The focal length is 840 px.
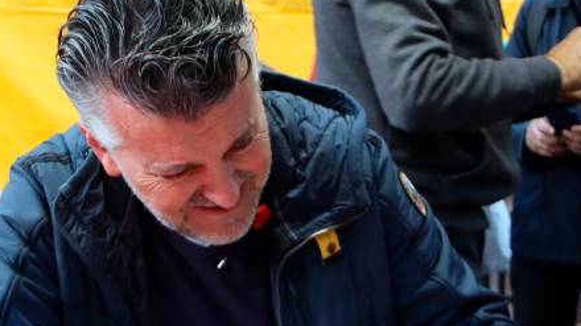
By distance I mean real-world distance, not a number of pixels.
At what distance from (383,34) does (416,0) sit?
84 millimetres

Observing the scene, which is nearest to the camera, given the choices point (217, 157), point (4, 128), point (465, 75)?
point (217, 157)

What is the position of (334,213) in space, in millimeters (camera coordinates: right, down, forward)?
(60, 68, 1137)

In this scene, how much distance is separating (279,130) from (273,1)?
10.4 feet

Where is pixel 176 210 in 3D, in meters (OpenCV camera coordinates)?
(-0.14, 0.06, 1.06)

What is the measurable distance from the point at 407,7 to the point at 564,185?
98 cm

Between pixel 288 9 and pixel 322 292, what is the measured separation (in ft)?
10.7

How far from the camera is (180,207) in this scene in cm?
106

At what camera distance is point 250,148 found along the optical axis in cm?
105

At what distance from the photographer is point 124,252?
1.11 m

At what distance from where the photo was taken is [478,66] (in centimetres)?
158

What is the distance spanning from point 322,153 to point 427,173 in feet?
1.90

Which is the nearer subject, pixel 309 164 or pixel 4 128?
pixel 309 164

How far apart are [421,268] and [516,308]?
1.32 meters

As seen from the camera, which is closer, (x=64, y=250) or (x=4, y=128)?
(x=64, y=250)

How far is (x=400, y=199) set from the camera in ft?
4.01

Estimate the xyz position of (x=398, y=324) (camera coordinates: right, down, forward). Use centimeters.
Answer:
(16, 23, 122)

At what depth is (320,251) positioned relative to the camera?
3.77 feet

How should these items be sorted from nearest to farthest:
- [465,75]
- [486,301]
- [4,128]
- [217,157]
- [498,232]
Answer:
[217,157] < [486,301] < [465,75] < [498,232] < [4,128]

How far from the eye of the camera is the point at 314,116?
49.0 inches

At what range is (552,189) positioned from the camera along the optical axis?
230cm

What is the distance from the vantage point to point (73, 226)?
1084 mm

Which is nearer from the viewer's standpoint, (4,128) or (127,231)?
(127,231)
